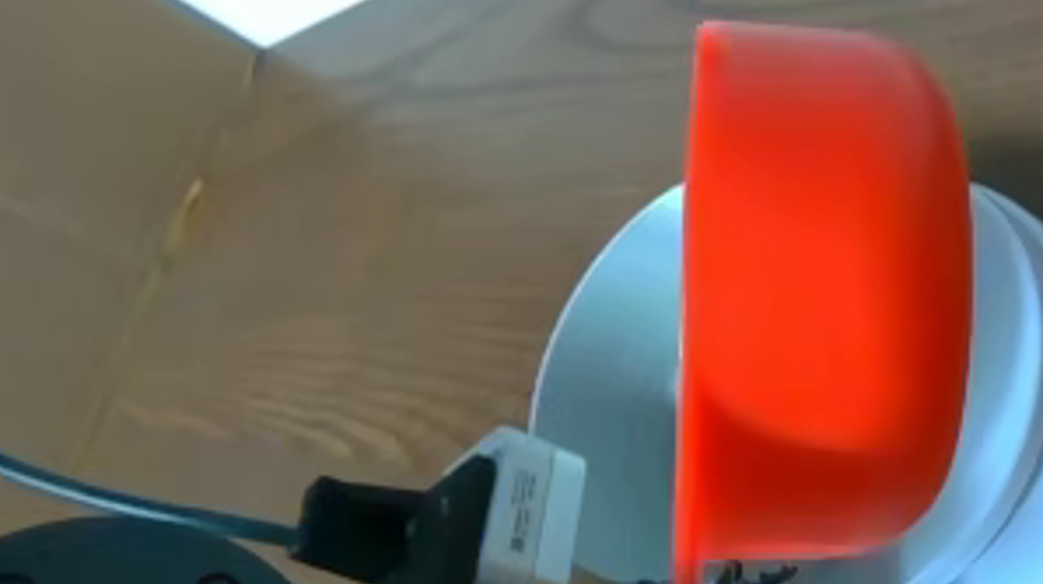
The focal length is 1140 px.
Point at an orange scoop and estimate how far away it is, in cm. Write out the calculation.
Position in the image: (827, 183)
Opposite edges: (817, 555), (835, 34)
Span in pixels = √((835 - 817)² + (555 - 34)²) = 521 px
Physical span ≈ 4.7 cm
Distance from the camera = focal length · physical span / span in pixels = 1140 · 4.7 / 521 = 10.3 cm
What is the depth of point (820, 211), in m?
0.093
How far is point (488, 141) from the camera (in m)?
0.630
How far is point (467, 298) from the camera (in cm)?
57.4
